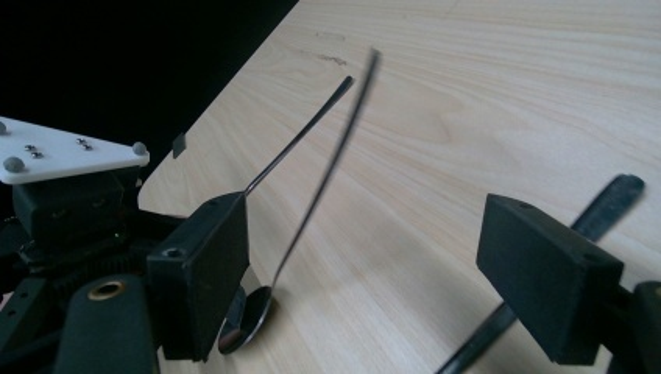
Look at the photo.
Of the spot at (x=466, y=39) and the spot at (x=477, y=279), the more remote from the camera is the spot at (x=466, y=39).
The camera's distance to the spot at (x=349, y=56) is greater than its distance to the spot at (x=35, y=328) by 13.5 cm.
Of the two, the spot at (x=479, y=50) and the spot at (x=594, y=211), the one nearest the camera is the spot at (x=594, y=211).
